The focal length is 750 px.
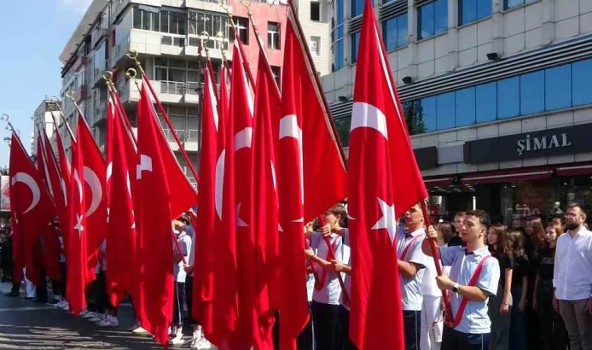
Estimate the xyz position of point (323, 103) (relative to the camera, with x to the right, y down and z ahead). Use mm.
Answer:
(279, -709, 7534)

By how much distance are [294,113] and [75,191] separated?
21.8ft

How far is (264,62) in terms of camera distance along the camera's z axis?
828 centimetres

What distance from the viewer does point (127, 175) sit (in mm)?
11811

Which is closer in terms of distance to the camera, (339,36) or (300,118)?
(300,118)

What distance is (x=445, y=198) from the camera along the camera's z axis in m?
31.1

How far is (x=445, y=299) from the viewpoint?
6.37 m

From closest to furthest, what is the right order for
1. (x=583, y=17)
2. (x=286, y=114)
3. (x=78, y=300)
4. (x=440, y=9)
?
(x=286, y=114) < (x=78, y=300) < (x=583, y=17) < (x=440, y=9)

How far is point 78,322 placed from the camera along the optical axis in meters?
14.6

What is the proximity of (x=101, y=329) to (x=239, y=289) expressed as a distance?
622 cm

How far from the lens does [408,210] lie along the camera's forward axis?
6.72m

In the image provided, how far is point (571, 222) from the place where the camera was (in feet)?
26.6

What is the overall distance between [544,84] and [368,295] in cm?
2060

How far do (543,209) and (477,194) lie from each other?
4.05 m

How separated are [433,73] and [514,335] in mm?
21661

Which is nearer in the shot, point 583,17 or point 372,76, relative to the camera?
point 372,76

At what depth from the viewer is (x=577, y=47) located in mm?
23508

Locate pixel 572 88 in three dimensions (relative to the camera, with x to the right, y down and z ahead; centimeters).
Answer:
(890, -279, 2384)

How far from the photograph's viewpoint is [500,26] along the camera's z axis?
26.9 metres

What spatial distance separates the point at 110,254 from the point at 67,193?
2948 millimetres

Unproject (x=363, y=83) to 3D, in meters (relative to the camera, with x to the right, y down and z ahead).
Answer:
(0.60, -0.81, 6.67)

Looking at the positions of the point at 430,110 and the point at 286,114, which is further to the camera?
the point at 430,110

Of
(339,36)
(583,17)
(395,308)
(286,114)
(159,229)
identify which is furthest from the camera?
(339,36)
